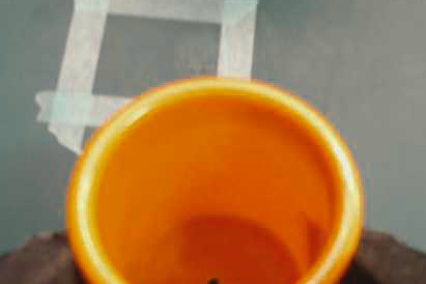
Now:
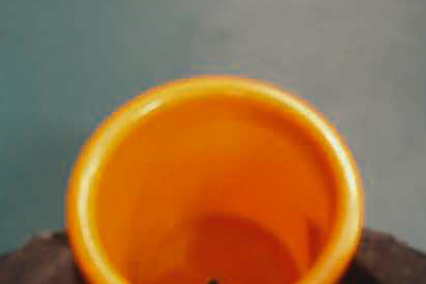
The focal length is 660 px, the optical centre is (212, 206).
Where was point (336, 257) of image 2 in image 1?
moved
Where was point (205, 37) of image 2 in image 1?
out of view
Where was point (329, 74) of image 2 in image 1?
out of view
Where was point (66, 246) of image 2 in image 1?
on the gripper
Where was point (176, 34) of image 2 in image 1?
out of view
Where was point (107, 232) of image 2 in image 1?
moved
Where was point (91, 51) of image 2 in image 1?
out of view
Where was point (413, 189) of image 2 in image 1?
out of view
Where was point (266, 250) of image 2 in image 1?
moved
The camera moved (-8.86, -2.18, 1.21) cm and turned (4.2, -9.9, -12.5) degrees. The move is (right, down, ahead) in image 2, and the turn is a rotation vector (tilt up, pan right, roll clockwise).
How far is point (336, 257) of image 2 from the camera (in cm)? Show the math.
Match in image 1: it moved, so can't triangulate
Depth by eye ≈ 11.7 cm
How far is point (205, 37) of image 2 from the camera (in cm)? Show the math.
Match in image 1: out of view, so can't triangulate
Depth by eye ≈ 24.1 cm
